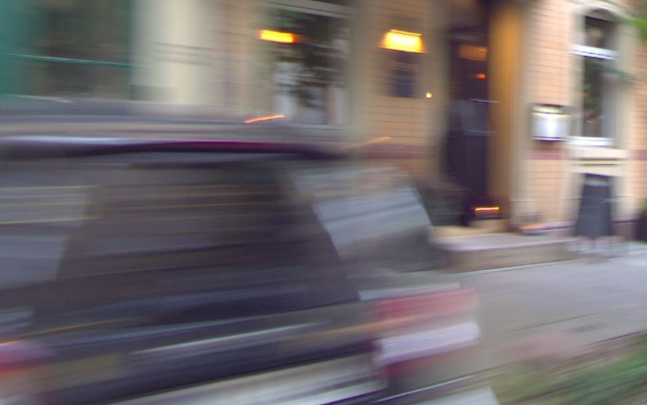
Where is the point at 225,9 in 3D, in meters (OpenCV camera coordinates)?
(-0.86, -1.67, 6.52)

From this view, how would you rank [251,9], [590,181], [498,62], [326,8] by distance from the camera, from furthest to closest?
1. [498,62]
2. [590,181]
3. [326,8]
4. [251,9]

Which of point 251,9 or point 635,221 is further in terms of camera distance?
point 635,221

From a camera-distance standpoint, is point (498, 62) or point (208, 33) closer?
point (208, 33)

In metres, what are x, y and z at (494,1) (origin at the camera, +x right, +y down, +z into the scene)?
(2.16, -2.43, 8.64)

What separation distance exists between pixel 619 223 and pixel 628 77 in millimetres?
1977

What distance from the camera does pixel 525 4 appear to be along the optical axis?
8321 mm

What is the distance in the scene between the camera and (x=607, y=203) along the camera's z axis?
794cm

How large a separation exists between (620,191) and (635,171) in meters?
1.88

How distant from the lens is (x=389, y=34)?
7379 millimetres

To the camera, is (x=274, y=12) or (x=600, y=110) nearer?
(x=274, y=12)

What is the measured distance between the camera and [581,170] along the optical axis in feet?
27.0

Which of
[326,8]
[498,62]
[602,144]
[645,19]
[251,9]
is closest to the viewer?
[645,19]

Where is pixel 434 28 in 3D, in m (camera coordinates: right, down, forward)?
(1.23, -1.85, 7.65)

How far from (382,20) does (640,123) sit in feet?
14.9

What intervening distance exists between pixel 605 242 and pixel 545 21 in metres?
2.89

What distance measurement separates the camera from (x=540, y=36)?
845 centimetres

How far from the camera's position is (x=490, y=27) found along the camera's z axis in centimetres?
866

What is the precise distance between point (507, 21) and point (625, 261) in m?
3.19

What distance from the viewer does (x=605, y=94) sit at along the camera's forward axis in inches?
384

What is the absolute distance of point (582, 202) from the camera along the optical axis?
321 inches

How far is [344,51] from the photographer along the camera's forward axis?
7.39 m

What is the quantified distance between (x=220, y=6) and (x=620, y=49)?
19.3ft
